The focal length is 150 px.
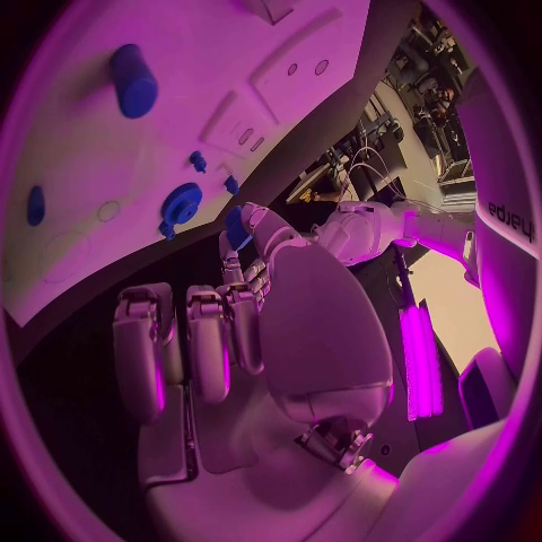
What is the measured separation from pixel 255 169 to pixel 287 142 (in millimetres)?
80

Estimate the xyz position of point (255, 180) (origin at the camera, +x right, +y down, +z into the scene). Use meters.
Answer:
(-0.026, -0.172, 0.337)

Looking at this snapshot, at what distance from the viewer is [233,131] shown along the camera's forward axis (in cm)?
13.8

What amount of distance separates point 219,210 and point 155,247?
0.158 m

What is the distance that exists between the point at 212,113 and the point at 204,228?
27.9cm

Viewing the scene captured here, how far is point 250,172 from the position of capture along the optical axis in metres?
0.276

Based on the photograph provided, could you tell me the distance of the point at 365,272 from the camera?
7.856 ft

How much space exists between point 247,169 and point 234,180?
0.041 meters

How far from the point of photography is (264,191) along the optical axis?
0.473m

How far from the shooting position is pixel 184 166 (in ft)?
0.454

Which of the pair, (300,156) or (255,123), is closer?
(255,123)

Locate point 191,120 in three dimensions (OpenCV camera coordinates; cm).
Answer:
(-6.5, -10.4, 9.7)

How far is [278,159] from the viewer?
1.047ft

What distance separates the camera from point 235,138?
151 mm

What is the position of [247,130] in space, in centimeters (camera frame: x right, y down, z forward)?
(-2.3, -13.5, 15.2)

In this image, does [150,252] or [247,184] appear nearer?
[150,252]

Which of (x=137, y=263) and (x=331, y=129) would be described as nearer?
(x=137, y=263)

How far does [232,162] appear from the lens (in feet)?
0.663

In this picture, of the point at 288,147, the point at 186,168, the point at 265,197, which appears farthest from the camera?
the point at 265,197

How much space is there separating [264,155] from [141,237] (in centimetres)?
23.2

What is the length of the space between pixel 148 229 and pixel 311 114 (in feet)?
1.017

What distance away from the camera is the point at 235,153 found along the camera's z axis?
0.178 m

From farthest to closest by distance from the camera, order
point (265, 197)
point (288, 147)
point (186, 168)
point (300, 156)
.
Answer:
1. point (265, 197)
2. point (300, 156)
3. point (288, 147)
4. point (186, 168)
